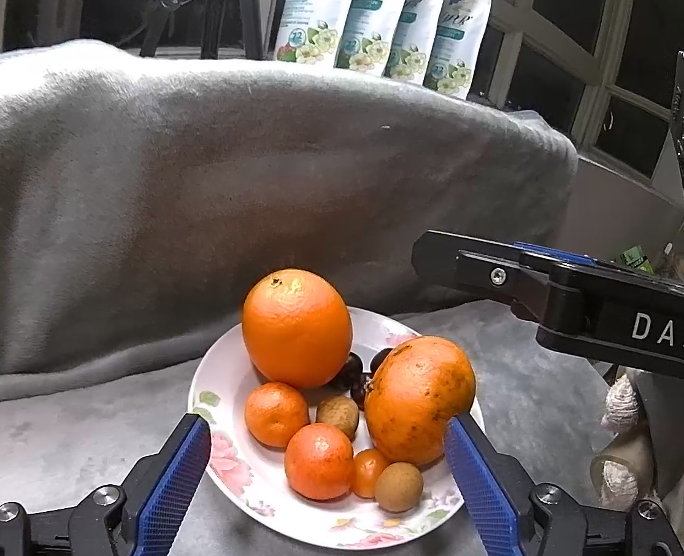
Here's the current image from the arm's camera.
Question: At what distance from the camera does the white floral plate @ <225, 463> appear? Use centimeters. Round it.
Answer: It's 17 centimeters away.

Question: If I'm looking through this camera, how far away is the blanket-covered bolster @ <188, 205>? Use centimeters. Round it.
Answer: It's roughly 19 centimeters from the lens.

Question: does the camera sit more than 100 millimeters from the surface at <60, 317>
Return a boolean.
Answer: True

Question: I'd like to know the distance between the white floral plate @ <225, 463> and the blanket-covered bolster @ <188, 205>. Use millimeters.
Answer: I'd say 138 millimeters.

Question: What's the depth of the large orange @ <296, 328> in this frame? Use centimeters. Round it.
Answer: Depth: 19 centimeters.

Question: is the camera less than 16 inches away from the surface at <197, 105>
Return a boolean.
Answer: True

